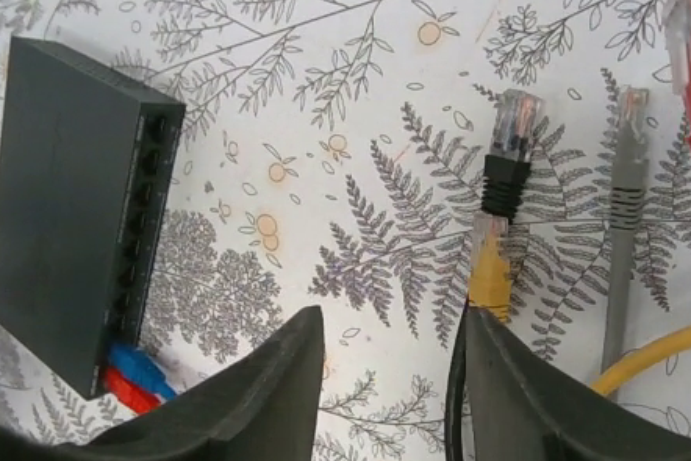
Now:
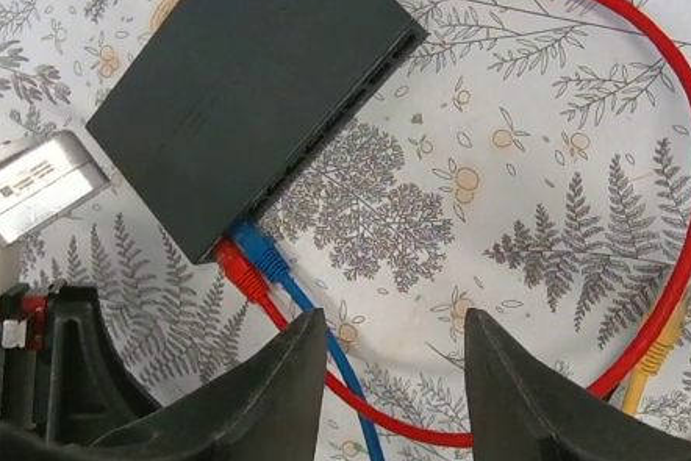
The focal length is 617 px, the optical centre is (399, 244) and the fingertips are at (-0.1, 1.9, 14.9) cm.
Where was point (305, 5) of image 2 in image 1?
[70, 131]
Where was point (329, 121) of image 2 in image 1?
[128, 224]
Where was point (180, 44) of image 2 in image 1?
[10, 209]
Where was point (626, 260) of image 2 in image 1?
[426, 244]
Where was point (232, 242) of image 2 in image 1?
[111, 367]
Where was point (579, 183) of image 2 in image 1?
[354, 185]
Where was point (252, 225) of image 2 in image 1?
[125, 344]
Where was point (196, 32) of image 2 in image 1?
[15, 193]
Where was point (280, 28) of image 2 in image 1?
[62, 161]
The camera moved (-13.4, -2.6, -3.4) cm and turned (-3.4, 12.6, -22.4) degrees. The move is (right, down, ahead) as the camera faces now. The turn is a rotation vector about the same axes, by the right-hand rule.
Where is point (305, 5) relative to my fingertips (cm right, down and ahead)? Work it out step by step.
Match in image 1: (70, 131)
Lens distortion: small
Corrected for the turn = (70, 131) rotated by (3.4, -12.6, 22.4) degrees = (-43, -94)
Disparity in x = -43 - 305 = -348 px
Pixels from centre = -43 - 399 = -442 px
Depth = (focal length × move right - pixels from centre × move ahead) / disparity = (617 × (-13.4) - (-442) × (-3.4)) / (-348) = (-8267.8 - 1502.8) / (-348) = -9770.6 / (-348) = 28.1 cm
Right of the camera = (x - centre x) × depth / focal length = (305 - 399) × 28.1 / 617 = -4.3 cm
Down from the camera = (y - centre y) × depth / focal length = (5 - 244) × 28.1 / 617 = -10.9 cm
From the fingertips = (right, down, depth) - fingertips = (-4.3, -10.9, 28.1) - (-0.1, 1.9, 14.9) = (-4.2, -12.8, 13.2) cm
Between the fingers? no
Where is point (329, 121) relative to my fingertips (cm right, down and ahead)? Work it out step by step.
Match in image 1: (128, 224)
Lens distortion: small
Corrected for the turn = (128, 224) rotated by (3.4, -12.6, 22.4) degrees = (-13, 38)
Disparity in x = -13 - 329 = -342 px
Pixels from centre = -13 - 399 = -412 px
Depth = (focal length × move right - pixels from centre × move ahead) / disparity = (617 × (-13.4) - (-412) × (-3.4)) / (-342) = (-8267.8 - 1400.8) / (-342) = -9668.6 / (-342) = 28.3 cm
Right of the camera = (x - centre x) × depth / focal length = (329 - 399) × 28.3 / 617 = -3.2 cm
Down from the camera = (y - centre y) × depth / focal length = (121 - 244) × 28.3 / 617 = -5.6 cm
From the fingertips = (right, down, depth) - fingertips = (-3.2, -5.6, 28.3) - (-0.1, 1.9, 14.9) = (-3.1, -7.5, 13.4) cm
Between the fingers? no
